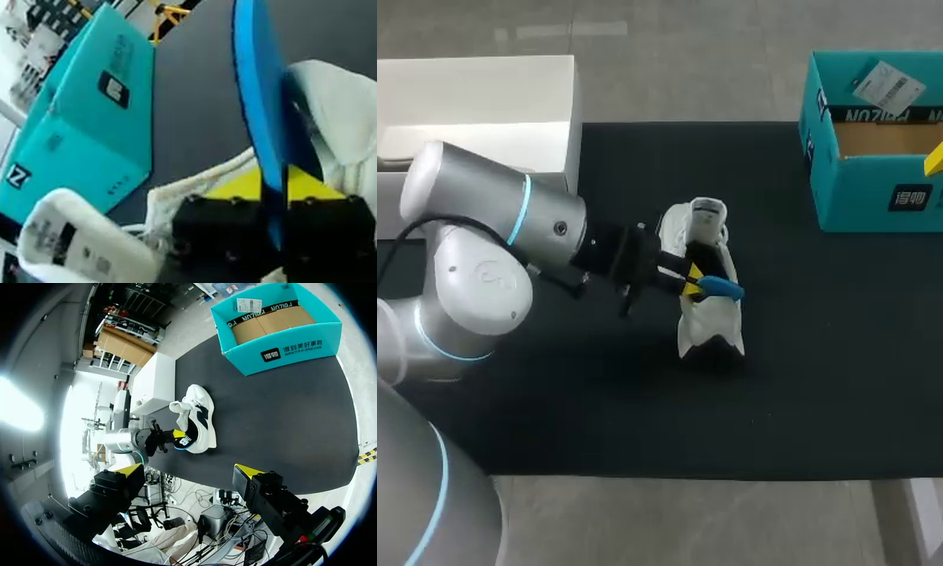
The estimated depth of the surface at (155, 94) from the camera is 21 in.
Looking at the surface at (126, 81) and the surface at (263, 130), the camera sits closer to the surface at (263, 130).
The insole at (258, 81) appears at a camera distance of 4 in.
The distance between the camera and the surface at (42, 20) comes out to 105 in.
The distance from the camera to the surface at (146, 29) is 123 in.
The surface at (303, 143) has a depth from the camera of 5 in.
